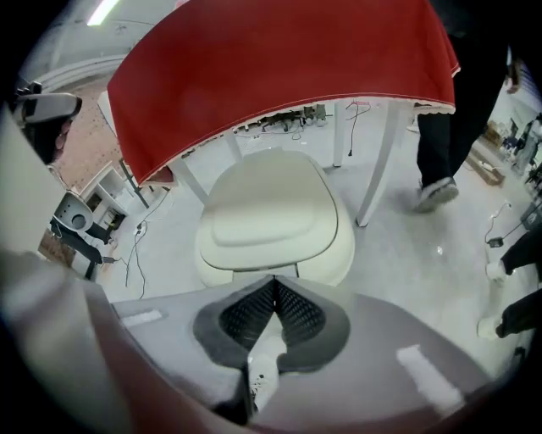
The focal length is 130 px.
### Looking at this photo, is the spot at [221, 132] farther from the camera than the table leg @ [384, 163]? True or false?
False

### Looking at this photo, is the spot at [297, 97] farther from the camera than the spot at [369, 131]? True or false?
False

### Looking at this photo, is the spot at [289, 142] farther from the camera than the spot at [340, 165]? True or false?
True

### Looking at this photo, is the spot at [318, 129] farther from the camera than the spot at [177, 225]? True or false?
True

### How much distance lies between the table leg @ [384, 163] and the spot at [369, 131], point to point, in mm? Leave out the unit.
1273

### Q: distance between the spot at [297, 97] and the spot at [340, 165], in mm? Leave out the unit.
772

